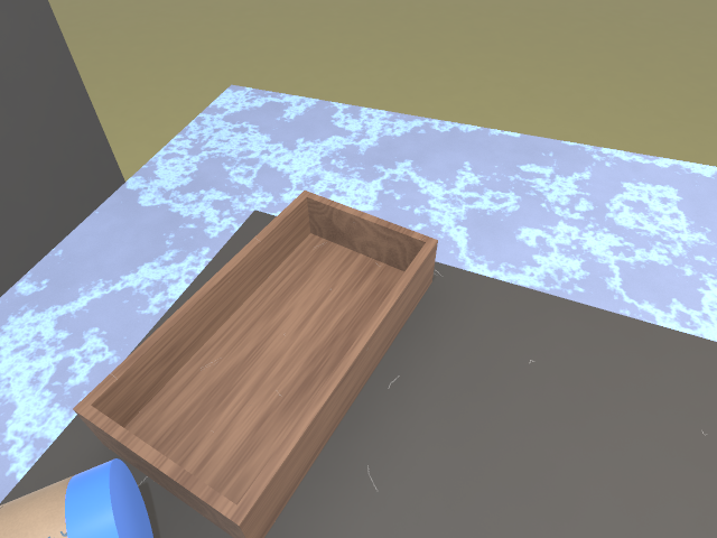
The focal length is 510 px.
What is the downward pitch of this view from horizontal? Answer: Roughly 47 deg
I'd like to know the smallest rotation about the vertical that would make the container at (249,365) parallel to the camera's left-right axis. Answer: Roughly 59 deg
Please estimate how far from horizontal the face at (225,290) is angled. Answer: Roughly 90 deg
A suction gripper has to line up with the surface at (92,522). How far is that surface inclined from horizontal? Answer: Roughly 12 deg
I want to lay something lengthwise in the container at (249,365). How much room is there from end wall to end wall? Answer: Roughly 166 mm
